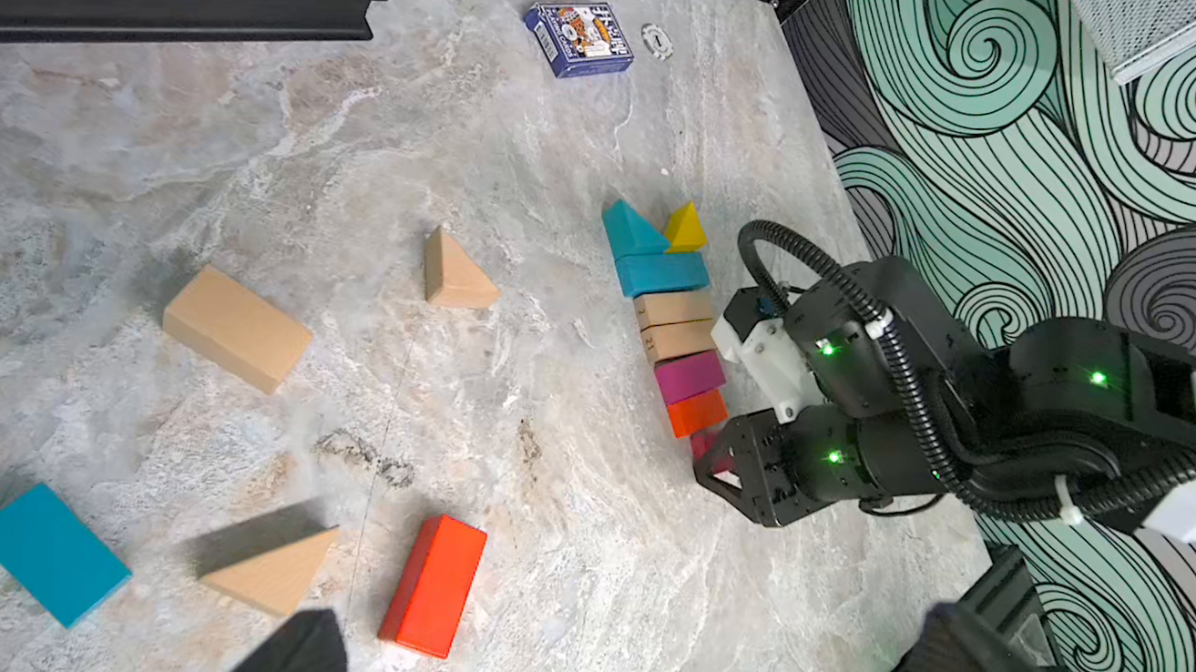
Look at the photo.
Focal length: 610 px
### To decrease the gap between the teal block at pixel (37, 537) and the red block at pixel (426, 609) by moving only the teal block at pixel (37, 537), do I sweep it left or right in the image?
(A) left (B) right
(B)

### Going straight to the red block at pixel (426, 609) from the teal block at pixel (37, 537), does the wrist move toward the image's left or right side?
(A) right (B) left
(A)

